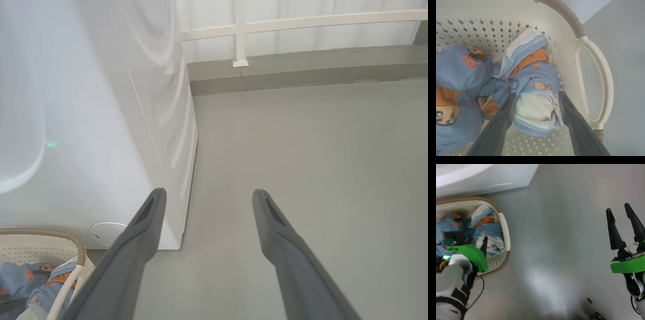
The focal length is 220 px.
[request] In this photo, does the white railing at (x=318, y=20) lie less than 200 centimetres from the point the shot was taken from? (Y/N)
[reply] Y
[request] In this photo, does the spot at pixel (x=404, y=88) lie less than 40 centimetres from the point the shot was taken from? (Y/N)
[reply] N
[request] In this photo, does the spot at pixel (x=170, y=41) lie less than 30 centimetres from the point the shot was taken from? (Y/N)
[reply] N
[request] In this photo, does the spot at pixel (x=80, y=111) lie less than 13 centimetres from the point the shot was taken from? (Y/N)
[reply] N
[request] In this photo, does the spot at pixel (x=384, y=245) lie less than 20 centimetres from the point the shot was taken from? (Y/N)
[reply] N
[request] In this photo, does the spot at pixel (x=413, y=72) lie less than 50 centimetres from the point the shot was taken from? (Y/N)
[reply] N
